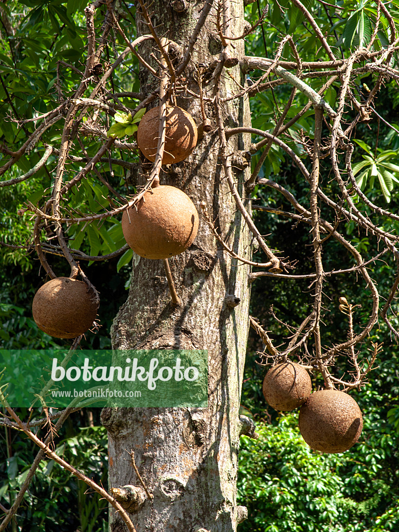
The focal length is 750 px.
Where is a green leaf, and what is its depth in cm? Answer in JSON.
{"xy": [361, 27], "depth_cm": 254.8}
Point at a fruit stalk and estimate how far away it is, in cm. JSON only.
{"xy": [171, 284], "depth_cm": 197.2}
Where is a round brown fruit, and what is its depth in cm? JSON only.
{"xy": [161, 223], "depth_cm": 168.6}
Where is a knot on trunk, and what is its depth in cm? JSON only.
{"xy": [129, 497], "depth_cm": 186.2}
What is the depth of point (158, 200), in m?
1.697
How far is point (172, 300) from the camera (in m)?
2.022
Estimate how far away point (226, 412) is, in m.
2.030
